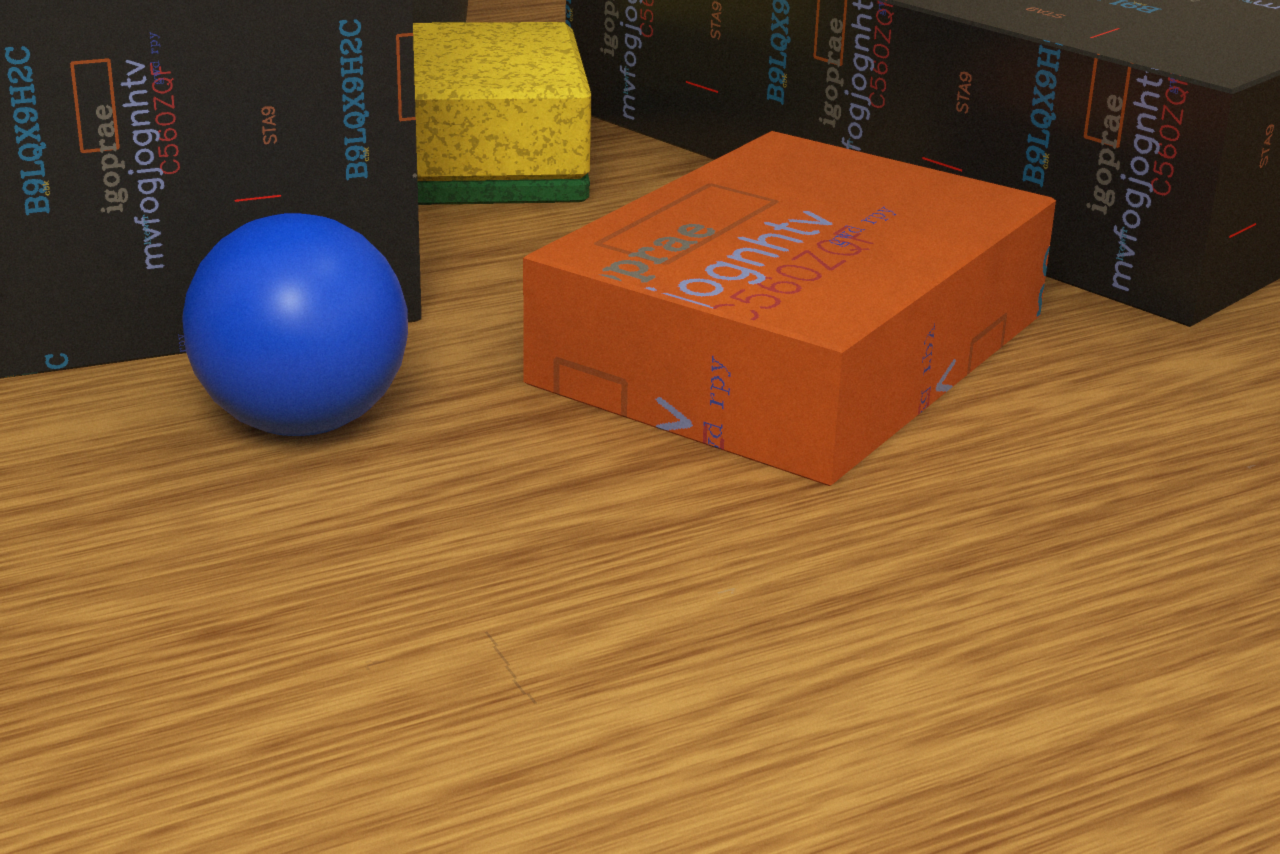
Input: Check which of the spot at column 538, row 166 and the spot at column 297, row 392 is farther from the camera.
[A] the spot at column 538, row 166 [B] the spot at column 297, row 392
Output: [A] the spot at column 538, row 166
Input: The spot at column 663, row 691 or the ball at column 295, row 324, which one's closer?
[A] the spot at column 663, row 691 [B] the ball at column 295, row 324
Output: [A] the spot at column 663, row 691
Input: whats closer to the camera the box at column 786, row 300 or the spot at column 730, row 167
[A] the box at column 786, row 300 [B] the spot at column 730, row 167
Output: [A] the box at column 786, row 300
Input: Depth to the spot at column 787, row 759, please.
[A] 607 mm [B] 65 mm [C] 137 mm [D] 288 mm
Output: [D] 288 mm
Input: What's the depth to the spot at column 261, row 81?
[A] 385 mm [B] 833 mm
Output: [A] 385 mm
Input: What is the distance between the camera and the spot at column 427, row 212?
[A] 482 mm [B] 250 mm
Output: [A] 482 mm
Input: What's the spatial distance between the ball at column 295, row 324 and the box at column 786, row 300?
[A] 202 mm [B] 93 mm
Output: [B] 93 mm
